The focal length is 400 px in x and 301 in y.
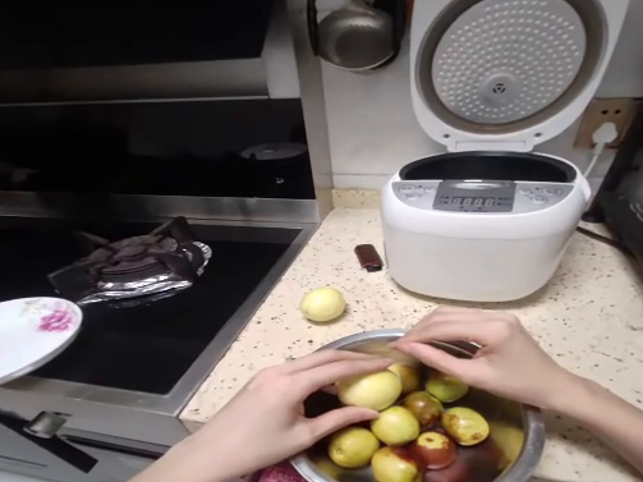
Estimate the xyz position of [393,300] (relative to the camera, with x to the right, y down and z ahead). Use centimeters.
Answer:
(9.4, 10.2, 50.7)

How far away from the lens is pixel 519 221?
38.5 centimetres

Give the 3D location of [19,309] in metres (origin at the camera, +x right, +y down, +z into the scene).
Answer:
(-0.392, 0.118, 0.530)

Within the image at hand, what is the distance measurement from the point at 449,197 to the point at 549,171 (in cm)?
20.2

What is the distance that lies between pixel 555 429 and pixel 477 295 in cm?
21.4

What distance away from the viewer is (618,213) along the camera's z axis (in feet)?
2.01

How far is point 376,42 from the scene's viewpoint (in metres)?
0.60

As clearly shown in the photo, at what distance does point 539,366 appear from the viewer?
0.858 feet

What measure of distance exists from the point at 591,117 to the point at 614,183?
13.7cm

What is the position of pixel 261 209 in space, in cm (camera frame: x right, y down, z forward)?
(-13.2, -8.7, 92.1)

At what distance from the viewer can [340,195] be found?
0.81 m

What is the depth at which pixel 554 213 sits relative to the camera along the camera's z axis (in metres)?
0.38

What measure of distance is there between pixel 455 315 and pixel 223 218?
29.21 inches

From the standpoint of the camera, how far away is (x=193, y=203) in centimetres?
97.9

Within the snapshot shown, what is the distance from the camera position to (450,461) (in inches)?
10.85

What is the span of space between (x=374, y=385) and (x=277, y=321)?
21.8 centimetres

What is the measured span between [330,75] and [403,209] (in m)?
0.39

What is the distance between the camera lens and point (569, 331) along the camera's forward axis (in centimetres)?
42.1
